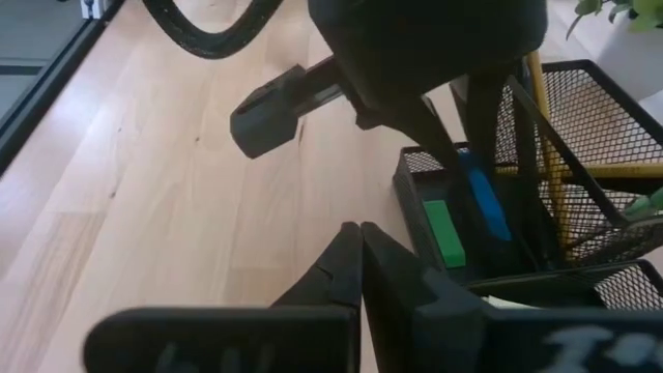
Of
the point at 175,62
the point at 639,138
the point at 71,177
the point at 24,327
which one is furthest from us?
the point at 175,62

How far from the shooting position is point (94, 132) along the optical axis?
0.284m

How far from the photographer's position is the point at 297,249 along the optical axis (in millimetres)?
225

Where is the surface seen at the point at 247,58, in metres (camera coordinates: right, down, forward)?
(-0.088, -0.133, 0.350)

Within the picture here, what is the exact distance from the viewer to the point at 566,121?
0.193m

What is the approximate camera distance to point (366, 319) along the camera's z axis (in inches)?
7.95

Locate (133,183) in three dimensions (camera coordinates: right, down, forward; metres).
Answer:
(-0.150, -0.001, 0.253)

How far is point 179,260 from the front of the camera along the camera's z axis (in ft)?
0.715

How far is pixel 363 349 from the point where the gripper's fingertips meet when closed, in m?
0.110

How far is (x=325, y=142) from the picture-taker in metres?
0.283

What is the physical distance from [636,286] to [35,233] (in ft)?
1.212

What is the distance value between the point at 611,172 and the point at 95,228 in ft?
1.021

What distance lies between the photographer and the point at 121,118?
29.4 cm

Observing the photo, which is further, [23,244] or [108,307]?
[23,244]

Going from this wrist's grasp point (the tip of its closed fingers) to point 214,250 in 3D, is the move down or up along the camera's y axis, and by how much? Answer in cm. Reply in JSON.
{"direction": "down", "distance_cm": 2.4}

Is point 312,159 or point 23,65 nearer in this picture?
point 312,159

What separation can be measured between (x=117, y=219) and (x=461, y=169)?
228mm

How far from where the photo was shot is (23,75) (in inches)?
62.77

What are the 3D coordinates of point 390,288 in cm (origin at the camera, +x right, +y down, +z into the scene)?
(1.3, 2.2, 7.3)

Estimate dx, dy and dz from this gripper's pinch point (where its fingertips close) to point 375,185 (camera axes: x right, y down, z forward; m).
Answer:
(0.023, -0.018, 0.149)

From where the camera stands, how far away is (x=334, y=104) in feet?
1.021

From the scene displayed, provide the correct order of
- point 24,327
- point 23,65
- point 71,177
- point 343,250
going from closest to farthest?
1. point 343,250
2. point 24,327
3. point 71,177
4. point 23,65

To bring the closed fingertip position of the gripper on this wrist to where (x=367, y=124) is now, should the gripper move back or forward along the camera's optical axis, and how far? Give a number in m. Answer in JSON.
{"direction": "forward", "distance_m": 0.043}

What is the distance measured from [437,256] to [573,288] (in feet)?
0.255

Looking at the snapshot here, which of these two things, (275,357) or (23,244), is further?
(23,244)

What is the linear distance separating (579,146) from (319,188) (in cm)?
16.4

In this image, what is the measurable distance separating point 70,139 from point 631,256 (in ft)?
1.290
